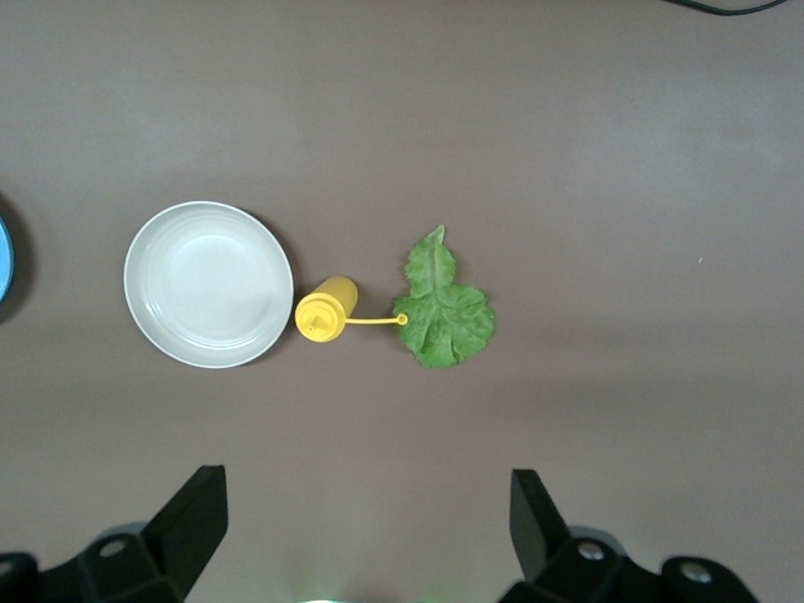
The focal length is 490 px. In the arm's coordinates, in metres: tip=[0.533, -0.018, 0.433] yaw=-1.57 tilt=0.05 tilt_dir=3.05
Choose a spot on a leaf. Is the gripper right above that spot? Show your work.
Leaf: pixel (450, 325)
Where the gripper would land: (394, 293)
Gap right in the picture ~ 0.068 m
Gap up in the picture ~ -0.039 m
Picture right, in the arm's axes = (cos(yaw), sin(yaw)) = (cos(-1.57), sin(-1.57)) = (0.001, -1.000)
Picture up, in the arm's axes = (-sin(yaw), cos(yaw)) = (1.000, 0.001)
Move = gap right * picture right + gap up * picture up = 0.068 * (0.001, -1.000) + (-0.039) * (1.000, 0.001) = (-0.039, -0.068) m
New position = tip + move = (0.533, -0.018) + (-0.039, -0.068) = (0.494, -0.086) m
Distance to move = sqrt((-0.039)**2 + (-0.068)**2) = 0.078 m
Lined up (within 0.02 m)? 0.078 >= 0.02, so no
